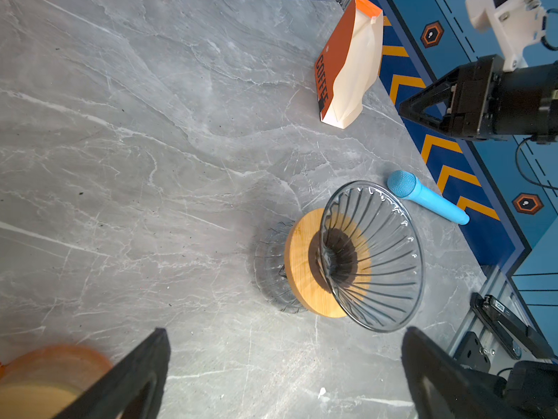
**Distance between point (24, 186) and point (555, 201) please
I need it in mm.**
815 mm

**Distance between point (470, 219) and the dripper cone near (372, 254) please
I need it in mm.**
517 mm

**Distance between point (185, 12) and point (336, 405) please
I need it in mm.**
569 mm

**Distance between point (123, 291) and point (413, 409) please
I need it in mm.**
428 mm

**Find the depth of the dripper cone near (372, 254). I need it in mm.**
234 mm

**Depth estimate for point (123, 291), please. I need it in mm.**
250 mm

